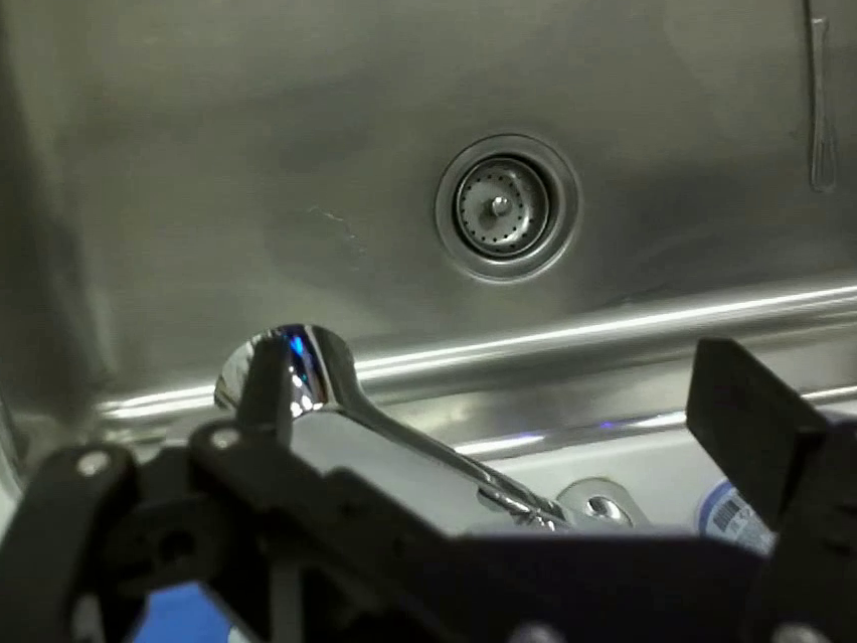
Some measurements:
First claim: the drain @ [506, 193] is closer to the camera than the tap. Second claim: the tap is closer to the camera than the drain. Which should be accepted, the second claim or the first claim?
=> the second claim
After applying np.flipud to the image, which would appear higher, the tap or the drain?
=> the tap
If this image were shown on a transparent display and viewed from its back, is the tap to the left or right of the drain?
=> right
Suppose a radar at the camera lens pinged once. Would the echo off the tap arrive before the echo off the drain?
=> yes
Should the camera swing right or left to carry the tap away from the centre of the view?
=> right
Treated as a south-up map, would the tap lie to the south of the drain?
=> no
